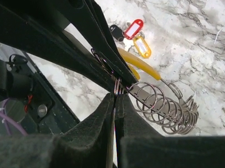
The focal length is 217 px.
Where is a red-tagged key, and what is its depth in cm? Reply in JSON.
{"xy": [134, 28], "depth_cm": 43.8}
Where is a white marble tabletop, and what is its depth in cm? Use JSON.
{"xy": [224, 48], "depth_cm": 36.0}
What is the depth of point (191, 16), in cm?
39.5
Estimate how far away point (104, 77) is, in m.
0.154
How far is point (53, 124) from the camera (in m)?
0.494
